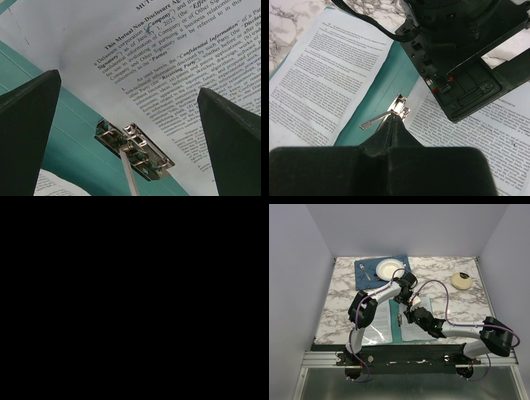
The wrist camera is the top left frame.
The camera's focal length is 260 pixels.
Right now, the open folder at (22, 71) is 7.1 centimeters from the gripper tips.
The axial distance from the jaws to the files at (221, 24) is 3.6 centimeters.
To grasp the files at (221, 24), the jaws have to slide right.
